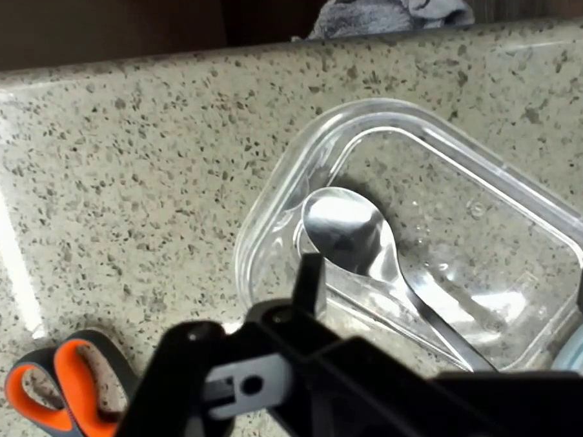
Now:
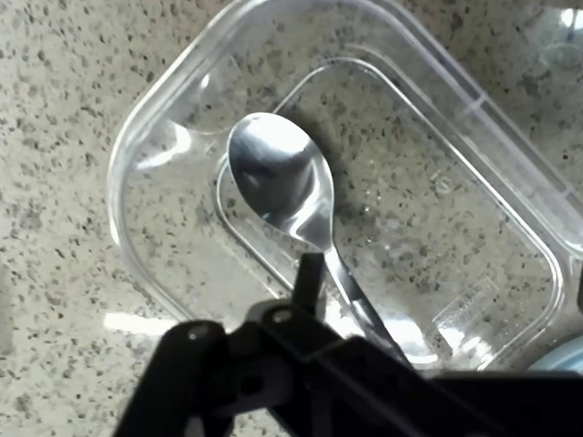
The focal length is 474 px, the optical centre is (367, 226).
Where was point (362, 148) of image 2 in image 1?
[406, 194]
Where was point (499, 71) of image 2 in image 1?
[505, 110]
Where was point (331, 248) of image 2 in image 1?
[399, 278]
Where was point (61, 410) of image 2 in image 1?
out of view
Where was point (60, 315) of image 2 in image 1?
hidden
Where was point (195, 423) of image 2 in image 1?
on the gripper
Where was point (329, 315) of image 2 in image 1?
[406, 327]
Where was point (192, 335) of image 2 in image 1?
on the gripper
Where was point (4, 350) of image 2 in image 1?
hidden
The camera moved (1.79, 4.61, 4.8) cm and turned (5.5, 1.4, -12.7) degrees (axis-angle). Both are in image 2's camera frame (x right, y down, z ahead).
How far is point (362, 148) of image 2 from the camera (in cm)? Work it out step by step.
Same point in image 1: (406, 194)
Lens distortion: small
Corrected for the turn = (406, 194) rotated by (-5.5, -1.4, 12.7) degrees = (395, 247)
Parallax in y = 247 - 148 = 99 px
Pixels from centre = 247 - 226 = 21 px
Depth = (focal length * move down - pixels from centre * move ahead) / parallax = (474 * 4.61 - 21 * 4.8) / 99 = (2185.14 - 100.8) / 99 = 2084.34 / 99 = 21.1 cm
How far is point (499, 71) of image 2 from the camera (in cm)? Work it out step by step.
Same point in image 1: (505, 110)
Lens distortion: small
Corrected for the turn = (505, 110) rotated by (-5.5, -1.4, 12.7) degrees = (507, 188)
Parallax in y = 188 - 71 = 117 px
Pixels from centre = 188 - 226 = -38 px
Depth = (focal length * move down - pixels from centre * move ahead) / parallax = (474 * 4.61 - (-38) * 4.8) / 117 = (2185.14 - (-182.4)) / 117 = 2367.54 / 117 = 20.2 cm
